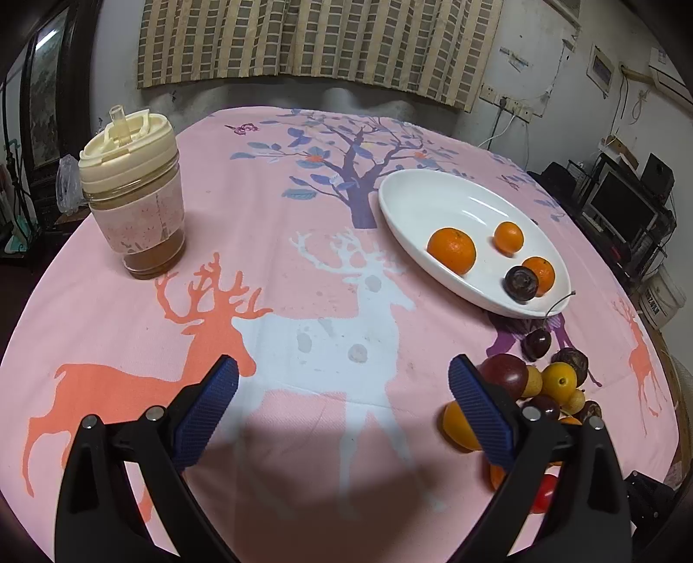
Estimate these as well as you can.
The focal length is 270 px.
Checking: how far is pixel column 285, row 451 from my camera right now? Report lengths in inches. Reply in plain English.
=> Pixel column 285, row 451 sits 5 in from the camera.
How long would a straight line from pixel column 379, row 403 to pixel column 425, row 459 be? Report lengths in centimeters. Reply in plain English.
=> In the real scene, pixel column 379, row 403 and pixel column 425, row 459 are separated by 5 cm, point to point.
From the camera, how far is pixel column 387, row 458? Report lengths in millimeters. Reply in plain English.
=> Pixel column 387, row 458 is at a depth of 127 mm.
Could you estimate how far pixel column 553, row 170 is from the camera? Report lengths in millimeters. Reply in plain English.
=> The camera is separated from pixel column 553, row 170 by 932 mm.
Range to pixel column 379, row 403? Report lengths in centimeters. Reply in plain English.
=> The estimated depth of pixel column 379, row 403 from the camera is 15 cm.
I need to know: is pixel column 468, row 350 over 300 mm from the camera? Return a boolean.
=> False
